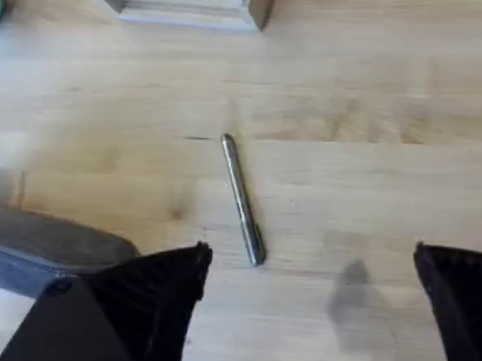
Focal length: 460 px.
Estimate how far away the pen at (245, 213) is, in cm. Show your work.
Physical size: about 14.5 cm
Endpoints: (224, 133), (260, 265)
Size in the image = sqrt((260 - 224)^2 + (265 - 133)^2) = 137 px
Depth = focal length * physical size / size in the image = 460 * 14.5 / 137 = 48.7 cm
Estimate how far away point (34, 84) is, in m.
0.558
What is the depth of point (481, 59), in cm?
44.3
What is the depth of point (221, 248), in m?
0.470
